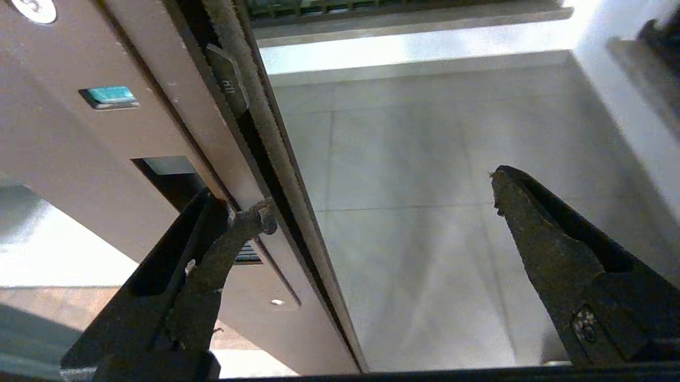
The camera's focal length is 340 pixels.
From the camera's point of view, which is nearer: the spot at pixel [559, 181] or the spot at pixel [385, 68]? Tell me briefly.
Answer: That would be the spot at pixel [559, 181].
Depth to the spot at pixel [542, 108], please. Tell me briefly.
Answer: Roughly 151 cm.
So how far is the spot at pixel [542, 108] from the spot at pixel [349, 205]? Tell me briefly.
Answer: Estimated: 97 cm.
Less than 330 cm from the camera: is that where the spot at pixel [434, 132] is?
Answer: yes
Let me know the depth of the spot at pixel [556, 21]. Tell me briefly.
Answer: I'd say 149 cm.
